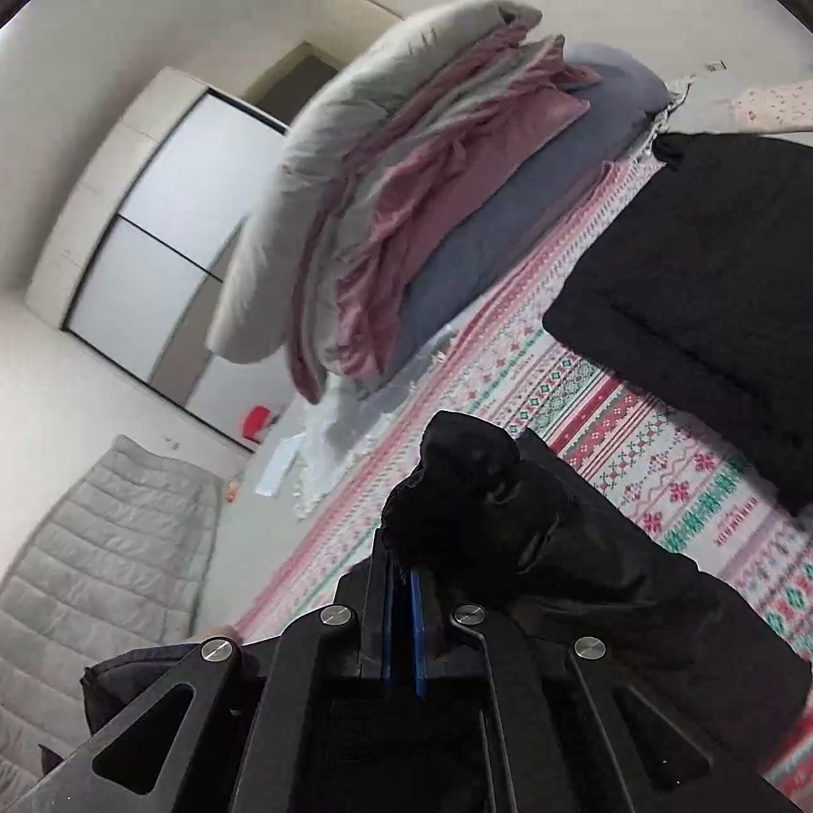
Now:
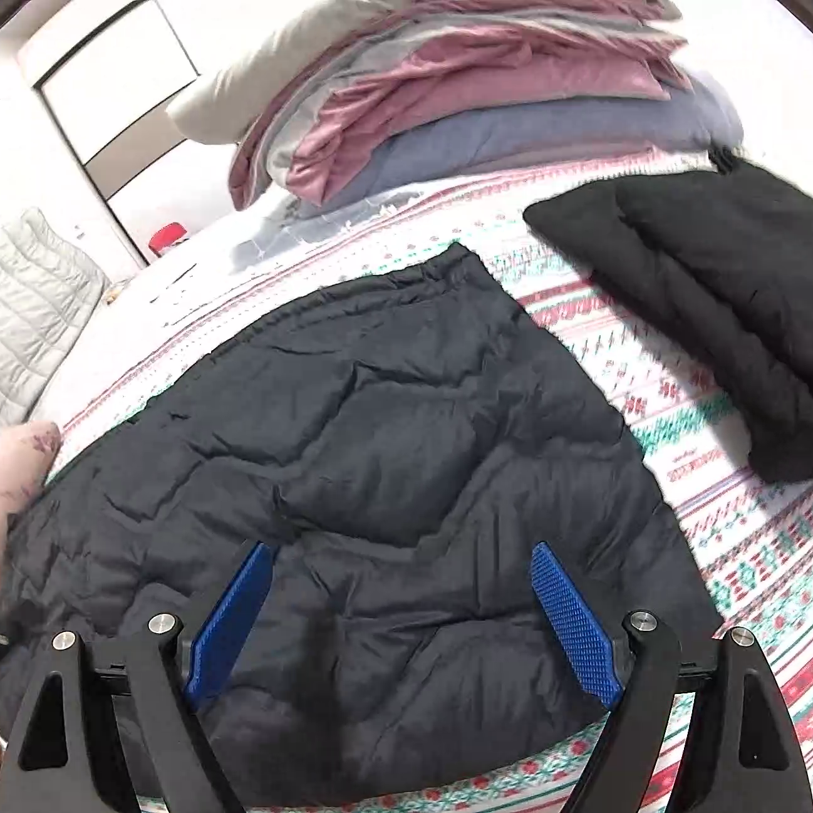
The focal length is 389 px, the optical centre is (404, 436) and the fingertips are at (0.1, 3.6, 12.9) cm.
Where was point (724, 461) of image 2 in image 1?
[760, 505]
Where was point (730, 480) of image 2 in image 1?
[768, 521]
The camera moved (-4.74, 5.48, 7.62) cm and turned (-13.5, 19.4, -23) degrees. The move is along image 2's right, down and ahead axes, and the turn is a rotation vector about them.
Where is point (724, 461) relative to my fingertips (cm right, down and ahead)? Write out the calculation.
Match in image 1: (760, 505)
Lens distortion: noticeable, but triangulation still works here
Without the rotation = (760, 505) rotated by (13.5, -19.4, 23) degrees = (539, 491)
Shift in x = 539 − 724 = -185 px
Pixels from centre = 539 − 404 = 135 px
Depth = (focal length × move right − pixels from centre × move ahead) ÷ shift = (389 × (-4.74) − 135 × 7.62) ÷ (-185) = (-1843.86 − 1028.7) ÷ (-185) = -2872.56 ÷ (-185) = 15.5 cm
Right of the camera ≈ 17.1 cm
Down from the camera ≈ 1.3 cm
From the fingertips = (right, down, depth) − fingertips = (17.1, 1.3, 15.5) − (0.1, 3.6, 12.9) = (17.0, -2.3, 2.6) cm
Would closing now pinch that exact spot? no
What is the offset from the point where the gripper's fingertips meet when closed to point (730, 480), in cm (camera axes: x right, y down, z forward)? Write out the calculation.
Match in image 1: (768, 521)
Lens distortion: noticeable, but triangulation still works here
Without the rotation = (768, 521) rotated by (13.5, -19.4, 23) degrees = (538, 504)
Shift in x = 538 − 730 = -192 px
Pixels from centre = 538 − 404 = 134 px
Depth = (focal length × move right − pixels from centre × move ahead) ÷ shift = (389 × (-4.74) − 134 × 7.62) ÷ (-192) = (-1843.86 − 1021.08) ÷ (-192) = -2864.94 ÷ (-192) = 14.9 cm
Right of the camera ≈ 17.1 cm
Down from the camera ≈ 2.3 cm
From the fingertips = (right, down, depth) − fingertips = (17.1, 2.3, 14.9) − (0.1, 3.6, 12.9) = (17.0, -1.3, 2.0) cm
Would closing now pinch that exact spot? no
